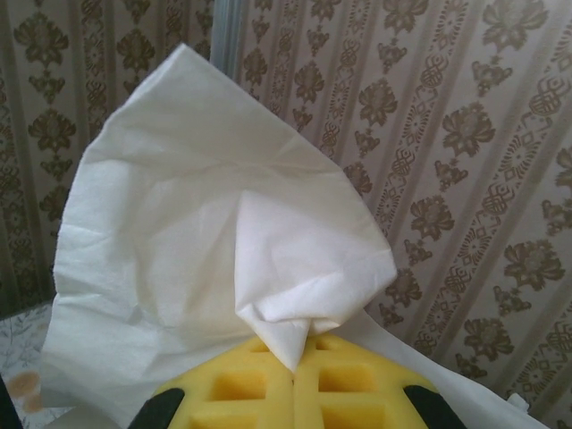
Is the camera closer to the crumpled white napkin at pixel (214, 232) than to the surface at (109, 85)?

yes

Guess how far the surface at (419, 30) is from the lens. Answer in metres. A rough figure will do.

0.48 metres

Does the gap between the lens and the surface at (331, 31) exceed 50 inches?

no

